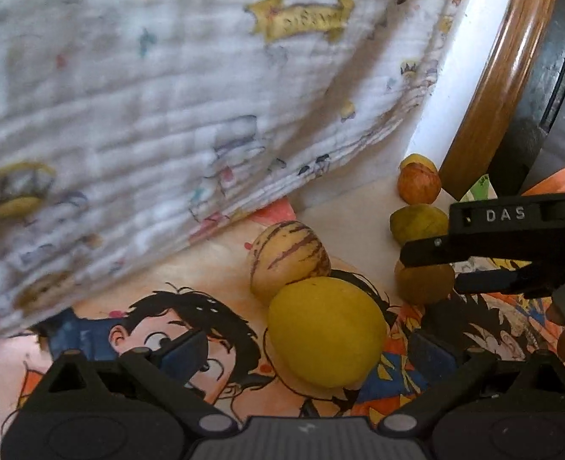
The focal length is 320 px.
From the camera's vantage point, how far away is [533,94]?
1.587ft

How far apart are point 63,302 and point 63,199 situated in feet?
0.173

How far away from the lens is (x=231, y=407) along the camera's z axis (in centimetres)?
13.1

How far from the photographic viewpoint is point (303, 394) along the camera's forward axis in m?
0.146

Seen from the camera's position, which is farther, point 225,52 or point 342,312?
point 342,312

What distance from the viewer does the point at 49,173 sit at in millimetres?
79

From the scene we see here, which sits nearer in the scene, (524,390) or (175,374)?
(524,390)

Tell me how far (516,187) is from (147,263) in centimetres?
74.6

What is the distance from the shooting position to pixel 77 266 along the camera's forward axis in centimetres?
10.7

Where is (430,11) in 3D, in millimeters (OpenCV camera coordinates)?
(133, -211, 221)

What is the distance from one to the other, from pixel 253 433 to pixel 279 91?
5.51 inches

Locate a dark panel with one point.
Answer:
[560,66]

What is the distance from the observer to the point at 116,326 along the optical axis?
0.473 feet

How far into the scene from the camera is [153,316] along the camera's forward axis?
0.520 ft

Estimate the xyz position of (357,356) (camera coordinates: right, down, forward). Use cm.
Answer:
(3.4, 5.8, 13.5)

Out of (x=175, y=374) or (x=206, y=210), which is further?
(x=206, y=210)

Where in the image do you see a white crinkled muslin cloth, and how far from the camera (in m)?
(143, 100), 0.095 m

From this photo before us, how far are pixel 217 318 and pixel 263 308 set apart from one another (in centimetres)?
3.0

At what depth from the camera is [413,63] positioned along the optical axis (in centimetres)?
24.2
